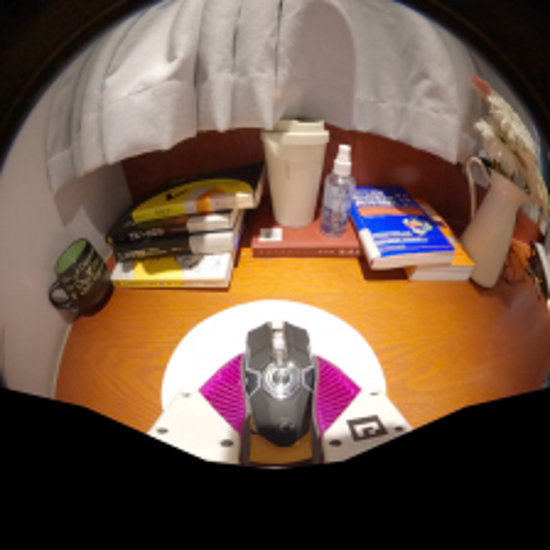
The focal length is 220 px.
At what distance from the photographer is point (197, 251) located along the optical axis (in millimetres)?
285

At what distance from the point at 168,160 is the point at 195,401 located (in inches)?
17.15

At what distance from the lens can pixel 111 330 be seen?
23.4 cm

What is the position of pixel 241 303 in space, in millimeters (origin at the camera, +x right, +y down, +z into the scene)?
(-42, 36, 266)

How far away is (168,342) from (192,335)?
0.115 ft

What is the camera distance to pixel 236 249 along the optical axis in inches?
12.49

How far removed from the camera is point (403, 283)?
0.902 ft

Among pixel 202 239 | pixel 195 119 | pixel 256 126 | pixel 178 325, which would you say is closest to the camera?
pixel 195 119

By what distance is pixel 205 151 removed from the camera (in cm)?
34.7

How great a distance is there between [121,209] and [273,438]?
1.657 feet

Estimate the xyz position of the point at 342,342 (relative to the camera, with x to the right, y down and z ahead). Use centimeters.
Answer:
(7.3, 7.4, 21.8)

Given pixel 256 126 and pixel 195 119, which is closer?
pixel 195 119

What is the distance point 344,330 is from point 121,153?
0.30m

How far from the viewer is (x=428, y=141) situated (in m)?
0.18

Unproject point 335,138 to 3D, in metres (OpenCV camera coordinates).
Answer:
(0.108, -0.246, 0.322)

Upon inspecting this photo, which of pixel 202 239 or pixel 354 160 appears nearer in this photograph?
pixel 202 239

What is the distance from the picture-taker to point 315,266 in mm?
306

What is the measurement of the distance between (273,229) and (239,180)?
9.5 cm

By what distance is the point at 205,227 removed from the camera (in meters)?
0.27

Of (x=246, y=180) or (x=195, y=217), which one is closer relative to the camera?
(x=195, y=217)

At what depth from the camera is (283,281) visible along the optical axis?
11.38 inches

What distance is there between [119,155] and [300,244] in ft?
0.85

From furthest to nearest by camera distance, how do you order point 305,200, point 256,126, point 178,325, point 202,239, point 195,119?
point 305,200 > point 202,239 > point 178,325 > point 256,126 > point 195,119
